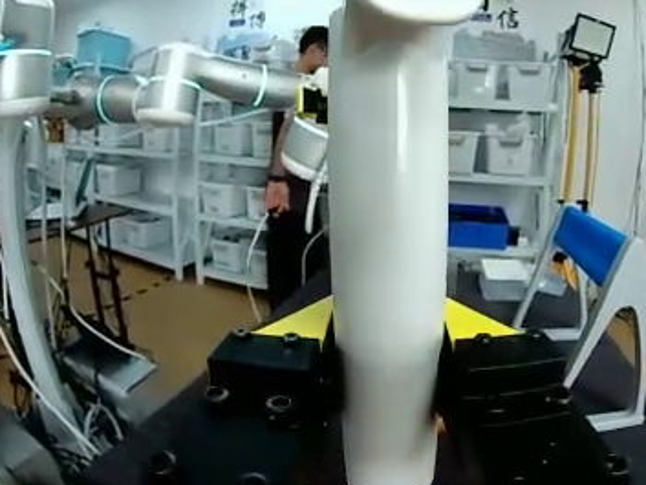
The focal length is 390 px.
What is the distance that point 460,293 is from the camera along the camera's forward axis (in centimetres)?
90.2

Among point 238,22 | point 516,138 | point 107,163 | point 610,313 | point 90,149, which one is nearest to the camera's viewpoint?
point 610,313

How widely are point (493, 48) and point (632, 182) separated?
1443mm

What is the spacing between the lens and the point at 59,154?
3.51 meters

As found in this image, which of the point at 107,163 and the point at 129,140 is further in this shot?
the point at 107,163

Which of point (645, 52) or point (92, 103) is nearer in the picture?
point (92, 103)

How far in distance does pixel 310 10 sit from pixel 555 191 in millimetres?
2226

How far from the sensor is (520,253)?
201.7 cm

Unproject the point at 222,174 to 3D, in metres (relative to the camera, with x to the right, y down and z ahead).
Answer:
(-0.827, -0.519, 3.043)

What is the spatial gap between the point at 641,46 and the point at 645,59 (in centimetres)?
10.3

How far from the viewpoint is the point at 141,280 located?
2.78 m

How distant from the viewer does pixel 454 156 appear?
76.90 inches

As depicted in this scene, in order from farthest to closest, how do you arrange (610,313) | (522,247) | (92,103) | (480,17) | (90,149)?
(90,149), (480,17), (522,247), (92,103), (610,313)

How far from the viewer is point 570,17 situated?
6.453ft

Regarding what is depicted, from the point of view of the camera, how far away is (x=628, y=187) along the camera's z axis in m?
2.13

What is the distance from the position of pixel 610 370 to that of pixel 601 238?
0.28 meters

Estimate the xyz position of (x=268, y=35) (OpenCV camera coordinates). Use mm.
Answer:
(-493, -1615, 2759)

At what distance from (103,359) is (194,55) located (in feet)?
3.53

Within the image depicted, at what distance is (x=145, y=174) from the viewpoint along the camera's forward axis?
11.227 ft

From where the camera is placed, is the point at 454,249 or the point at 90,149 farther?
the point at 90,149

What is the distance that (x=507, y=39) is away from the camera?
2.16m

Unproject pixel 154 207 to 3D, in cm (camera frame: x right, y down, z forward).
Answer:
(-134.5, -21.6, 286.8)

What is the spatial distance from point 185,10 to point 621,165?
12.913 ft
